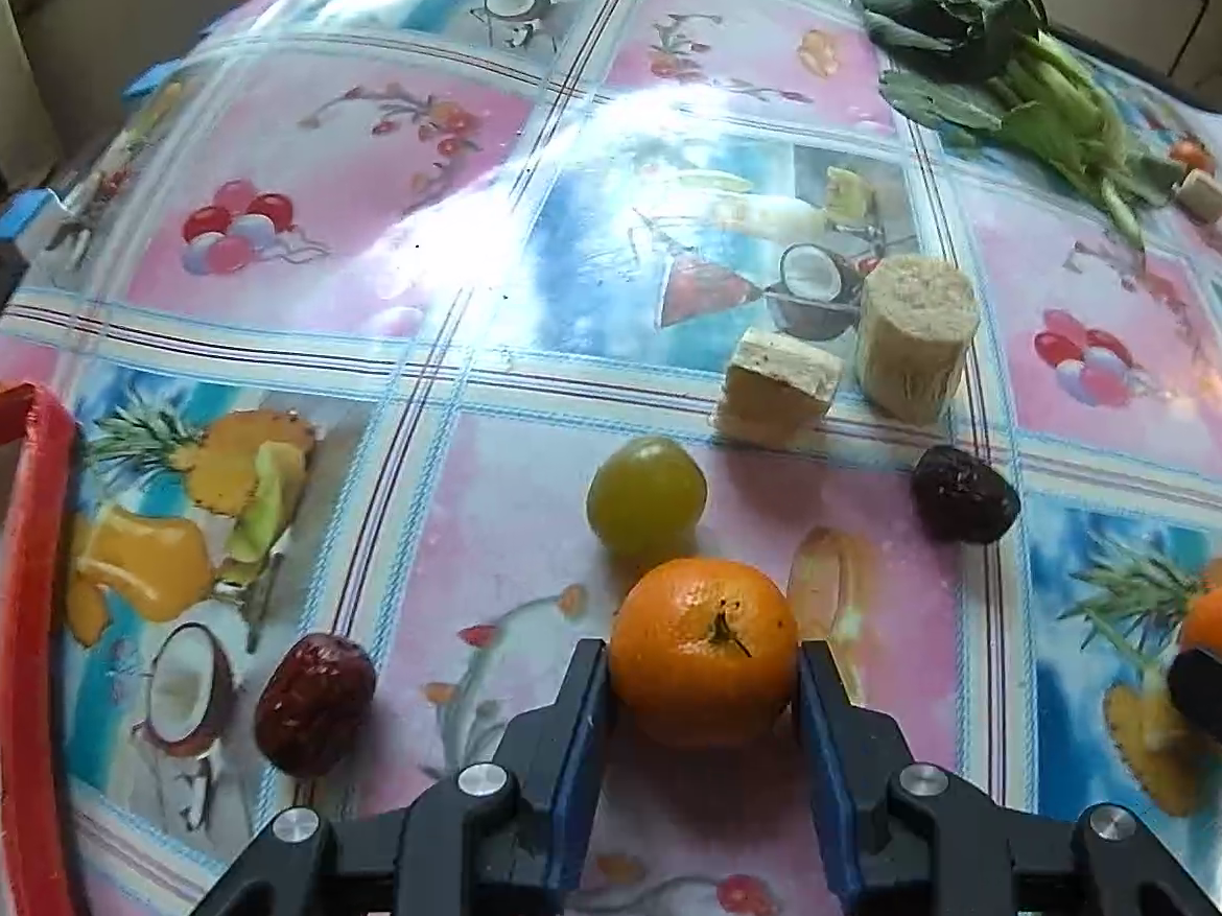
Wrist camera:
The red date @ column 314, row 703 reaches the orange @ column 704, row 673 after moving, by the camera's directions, 73 mm to the right, 10 mm up and 1 mm forward.
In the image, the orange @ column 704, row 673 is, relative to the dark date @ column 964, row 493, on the left.
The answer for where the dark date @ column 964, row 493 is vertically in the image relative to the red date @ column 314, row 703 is up.
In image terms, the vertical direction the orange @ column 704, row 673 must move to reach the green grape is up.
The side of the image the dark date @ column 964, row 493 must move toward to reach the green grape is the left.
